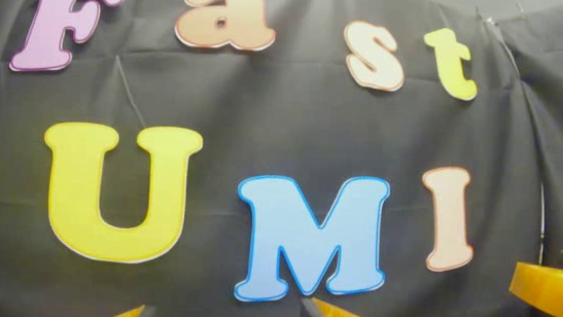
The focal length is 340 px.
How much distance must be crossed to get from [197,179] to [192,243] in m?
0.156

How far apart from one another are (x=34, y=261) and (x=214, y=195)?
451 millimetres

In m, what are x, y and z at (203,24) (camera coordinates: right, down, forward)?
(-0.197, -0.411, 0.797)

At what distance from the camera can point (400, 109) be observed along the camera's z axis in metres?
0.864

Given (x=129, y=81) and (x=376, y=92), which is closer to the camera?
(x=129, y=81)

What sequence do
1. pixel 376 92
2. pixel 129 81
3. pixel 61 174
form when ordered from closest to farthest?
pixel 61 174
pixel 129 81
pixel 376 92

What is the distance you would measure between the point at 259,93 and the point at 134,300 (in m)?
0.613

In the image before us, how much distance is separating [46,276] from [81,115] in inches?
17.01

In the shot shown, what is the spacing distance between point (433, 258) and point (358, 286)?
0.241m

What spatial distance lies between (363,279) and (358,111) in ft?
1.545

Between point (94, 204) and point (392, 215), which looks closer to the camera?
point (94, 204)

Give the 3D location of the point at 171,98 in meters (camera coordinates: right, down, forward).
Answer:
(-0.252, -0.160, 0.719)

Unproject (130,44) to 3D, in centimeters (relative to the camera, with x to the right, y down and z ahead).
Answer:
(-37.8, -33.8, 73.5)

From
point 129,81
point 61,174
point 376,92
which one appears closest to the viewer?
point 61,174

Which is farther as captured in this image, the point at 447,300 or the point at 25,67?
the point at 447,300

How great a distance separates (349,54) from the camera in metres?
0.869

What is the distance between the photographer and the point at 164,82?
726 millimetres

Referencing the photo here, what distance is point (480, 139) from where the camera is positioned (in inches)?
35.59

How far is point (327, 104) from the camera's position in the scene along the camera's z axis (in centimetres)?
80.8

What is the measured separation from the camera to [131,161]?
0.659 metres

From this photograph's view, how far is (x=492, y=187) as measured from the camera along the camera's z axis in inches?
34.06

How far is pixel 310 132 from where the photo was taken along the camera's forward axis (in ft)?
2.551

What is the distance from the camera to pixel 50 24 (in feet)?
2.253
